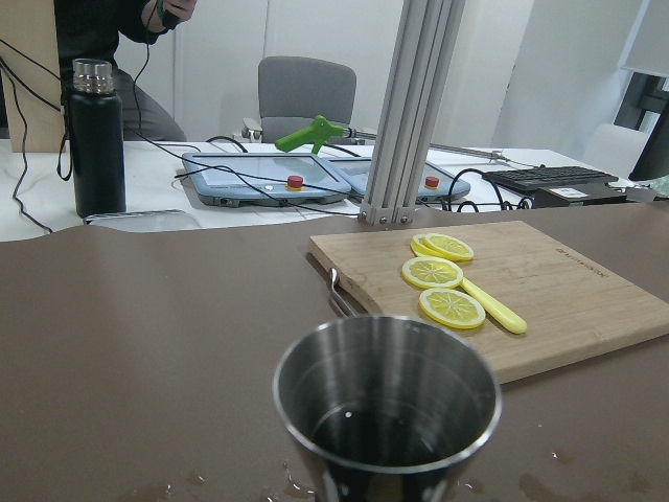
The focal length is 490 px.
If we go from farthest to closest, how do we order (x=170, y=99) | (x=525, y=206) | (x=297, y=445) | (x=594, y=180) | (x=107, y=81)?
(x=170, y=99), (x=594, y=180), (x=525, y=206), (x=107, y=81), (x=297, y=445)

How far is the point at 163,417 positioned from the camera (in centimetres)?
30.1

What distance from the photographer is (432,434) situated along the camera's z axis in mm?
203

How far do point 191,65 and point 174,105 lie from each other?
201 mm

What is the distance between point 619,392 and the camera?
0.394 m

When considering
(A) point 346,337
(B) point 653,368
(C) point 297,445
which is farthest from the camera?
(B) point 653,368

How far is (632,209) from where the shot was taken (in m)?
0.867

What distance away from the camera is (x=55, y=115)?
3.107 ft

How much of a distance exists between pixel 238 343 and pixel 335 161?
796 millimetres

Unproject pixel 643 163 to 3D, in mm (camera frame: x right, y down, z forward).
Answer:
(600, -176, 943)

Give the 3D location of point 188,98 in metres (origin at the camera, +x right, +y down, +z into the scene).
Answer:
(-0.696, -0.737, 2.311)

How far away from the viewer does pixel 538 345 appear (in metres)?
0.406

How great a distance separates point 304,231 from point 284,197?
1.060ft

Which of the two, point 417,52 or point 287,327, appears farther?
point 417,52

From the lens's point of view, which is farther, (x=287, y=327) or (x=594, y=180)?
(x=594, y=180)

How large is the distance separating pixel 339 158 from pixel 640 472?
2.996ft

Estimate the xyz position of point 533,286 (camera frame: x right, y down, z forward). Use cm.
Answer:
(20.6, 3.3, 50.4)

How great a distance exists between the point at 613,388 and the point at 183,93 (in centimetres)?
228.7

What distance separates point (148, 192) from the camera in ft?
2.835

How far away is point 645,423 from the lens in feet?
1.202

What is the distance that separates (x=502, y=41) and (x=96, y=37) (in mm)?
1813

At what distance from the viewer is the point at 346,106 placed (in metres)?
2.178

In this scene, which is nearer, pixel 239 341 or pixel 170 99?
pixel 239 341
